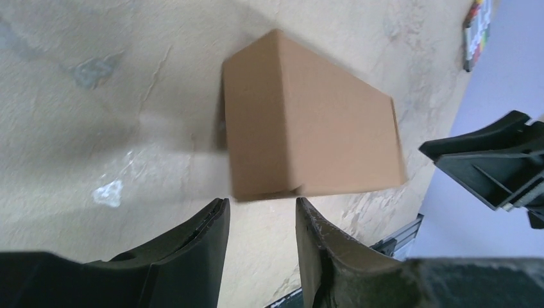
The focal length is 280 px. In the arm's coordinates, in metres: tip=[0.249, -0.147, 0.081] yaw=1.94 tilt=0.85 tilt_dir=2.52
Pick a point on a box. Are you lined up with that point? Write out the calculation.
Box: at (314, 144)
Going straight down, the gripper lands at: (193, 161)
Error right in the picture ≈ 0.043 m
Error up in the picture ≈ 0.023 m
Picture right, in the arm's axes = (cos(yaw), sin(yaw)) = (cos(1.94), sin(1.94)) = (-0.361, 0.933)
Picture up, in the arm's axes = (-sin(yaw), cos(yaw)) = (-0.933, -0.361)
Move = error right × picture right + error up × picture up = 0.043 × (-0.361, 0.933) + 0.023 × (-0.933, -0.361) = (-0.037, 0.032) m
Goal = tip + move = (0.249, -0.147) + (-0.037, 0.032) = (0.212, -0.115) m
Length of the move = √((-0.037)² + 0.032²) = 0.049 m
Lined up (within 0.02 m)? 0.049 ≥ 0.02, so no
